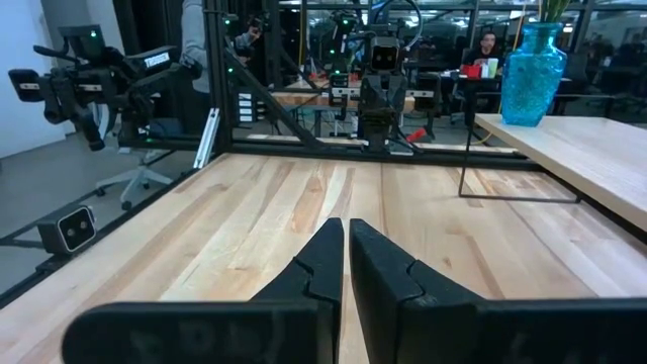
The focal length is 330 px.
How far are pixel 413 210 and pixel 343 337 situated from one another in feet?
0.927

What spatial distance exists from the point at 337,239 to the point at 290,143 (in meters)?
0.728

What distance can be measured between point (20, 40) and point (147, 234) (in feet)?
11.821

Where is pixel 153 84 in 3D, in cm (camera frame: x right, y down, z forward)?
(-41.7, -23.5, 80.1)

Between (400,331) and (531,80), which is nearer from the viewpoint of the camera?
(400,331)

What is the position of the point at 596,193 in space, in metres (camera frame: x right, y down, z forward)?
(0.212, 0.011, 0.249)

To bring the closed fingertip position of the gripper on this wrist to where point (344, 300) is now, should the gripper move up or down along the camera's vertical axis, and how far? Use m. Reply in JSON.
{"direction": "down", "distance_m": 0.105}

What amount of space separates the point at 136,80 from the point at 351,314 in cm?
74.8

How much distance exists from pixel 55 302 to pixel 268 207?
28.4 centimetres

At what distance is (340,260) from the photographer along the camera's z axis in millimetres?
76

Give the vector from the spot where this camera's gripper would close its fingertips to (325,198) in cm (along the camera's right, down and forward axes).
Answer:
(-0.6, 1.4, 45.4)

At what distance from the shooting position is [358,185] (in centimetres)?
62.2

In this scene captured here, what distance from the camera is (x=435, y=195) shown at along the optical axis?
22.91 inches

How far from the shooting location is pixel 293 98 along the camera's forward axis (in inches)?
67.53

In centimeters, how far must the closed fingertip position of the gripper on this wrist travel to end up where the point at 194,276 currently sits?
31.4

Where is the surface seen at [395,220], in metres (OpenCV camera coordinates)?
(0.111, 0.062, 0.493)

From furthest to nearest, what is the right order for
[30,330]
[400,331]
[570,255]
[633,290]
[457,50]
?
[457,50], [570,255], [633,290], [30,330], [400,331]

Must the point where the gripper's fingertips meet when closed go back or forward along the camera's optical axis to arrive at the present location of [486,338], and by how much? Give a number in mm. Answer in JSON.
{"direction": "back", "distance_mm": 75}

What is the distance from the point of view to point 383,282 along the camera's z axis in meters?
0.065

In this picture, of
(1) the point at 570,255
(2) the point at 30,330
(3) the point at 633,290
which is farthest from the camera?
(1) the point at 570,255

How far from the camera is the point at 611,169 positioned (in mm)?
281

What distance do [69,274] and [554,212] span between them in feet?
2.242

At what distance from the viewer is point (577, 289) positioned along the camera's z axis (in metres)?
0.353

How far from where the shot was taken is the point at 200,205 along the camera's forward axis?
0.532 meters

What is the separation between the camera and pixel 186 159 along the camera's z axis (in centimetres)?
78.9

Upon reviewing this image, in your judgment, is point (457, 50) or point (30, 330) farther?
point (457, 50)

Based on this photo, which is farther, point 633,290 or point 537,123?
point 537,123
